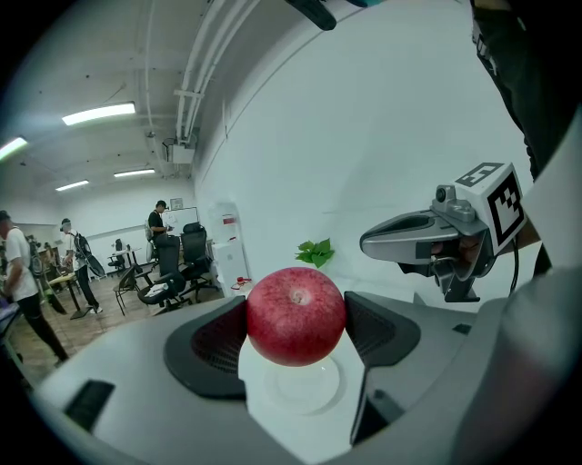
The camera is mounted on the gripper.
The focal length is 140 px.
- Depth of the surface at 305,106 from the viewer in m? Leave out the unit.
= 0.594
- I'm wondering how far the surface at 210,214 is from the surface at 246,236. Measure in m. Leave out the unit.
= 0.465
- how far is the surface at 325,199 from the surface at 370,180 in real life
Measure in m. Leave out the unit.
= 0.221
- When you look at this photo, can you tell me which of the two, the surface at 246,236 or the surface at 325,199, is positioned farther away from the camera that took it?
= surface at 246,236
- dist the surface at 305,106 to the surface at 185,172 in m? Leave out the unit.
= 5.303
- Give the depth of the surface at 370,180 relative to the camera. Measure in m. Leave out the unit.
= 0.461
- Distance of the surface at 375,262 from the lens in m? Leave out the unit.
= 0.494
